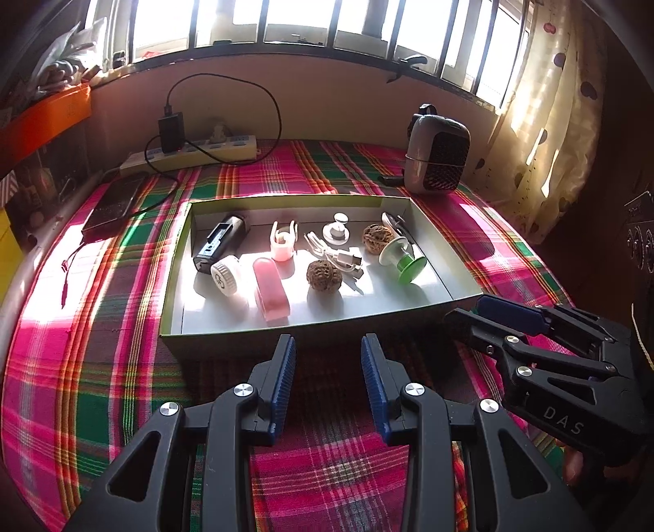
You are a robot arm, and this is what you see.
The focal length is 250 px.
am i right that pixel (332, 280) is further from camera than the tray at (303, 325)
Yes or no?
yes
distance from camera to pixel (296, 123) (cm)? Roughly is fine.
46 centimeters
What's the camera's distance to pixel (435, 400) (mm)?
70 millimeters
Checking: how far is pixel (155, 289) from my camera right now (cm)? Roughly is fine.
18 centimeters
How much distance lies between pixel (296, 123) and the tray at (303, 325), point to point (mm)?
484 millimeters
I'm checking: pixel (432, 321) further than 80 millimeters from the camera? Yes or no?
yes
